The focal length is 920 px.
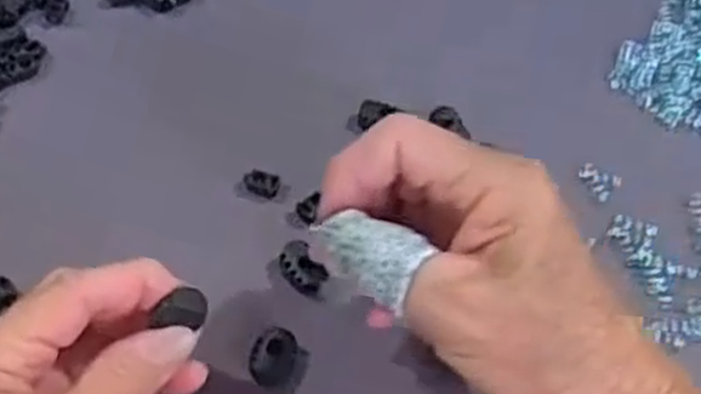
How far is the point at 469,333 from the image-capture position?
0.285m

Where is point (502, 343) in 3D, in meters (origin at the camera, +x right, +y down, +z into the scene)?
(0.046, 0.045, 0.284)

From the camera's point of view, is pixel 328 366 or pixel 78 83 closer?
pixel 328 366

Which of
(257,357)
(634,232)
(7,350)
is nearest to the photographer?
(7,350)

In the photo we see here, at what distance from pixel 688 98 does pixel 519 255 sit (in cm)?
22.7

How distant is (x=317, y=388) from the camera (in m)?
0.360

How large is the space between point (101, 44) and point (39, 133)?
5.6 cm

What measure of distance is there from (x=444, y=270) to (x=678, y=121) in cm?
22.5

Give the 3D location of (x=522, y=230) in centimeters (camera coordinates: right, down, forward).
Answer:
(5.3, 1.1, 28.9)

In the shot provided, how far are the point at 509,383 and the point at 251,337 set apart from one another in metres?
0.116

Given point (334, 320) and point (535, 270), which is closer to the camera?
point (535, 270)

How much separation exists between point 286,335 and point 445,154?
106 millimetres

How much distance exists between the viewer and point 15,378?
11.00 inches

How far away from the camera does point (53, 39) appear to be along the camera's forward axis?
441 mm

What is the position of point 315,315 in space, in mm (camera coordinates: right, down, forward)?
(-14, 48, 374)

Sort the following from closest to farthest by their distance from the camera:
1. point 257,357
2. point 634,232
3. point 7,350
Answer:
point 7,350, point 257,357, point 634,232

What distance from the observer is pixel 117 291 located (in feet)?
0.975

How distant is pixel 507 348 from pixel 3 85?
0.888 feet

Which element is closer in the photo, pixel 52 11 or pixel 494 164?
pixel 494 164

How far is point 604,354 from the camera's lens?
283 millimetres

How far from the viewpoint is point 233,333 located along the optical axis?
36.1 cm

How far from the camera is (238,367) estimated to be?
0.356m

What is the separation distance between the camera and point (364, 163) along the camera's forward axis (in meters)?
0.310
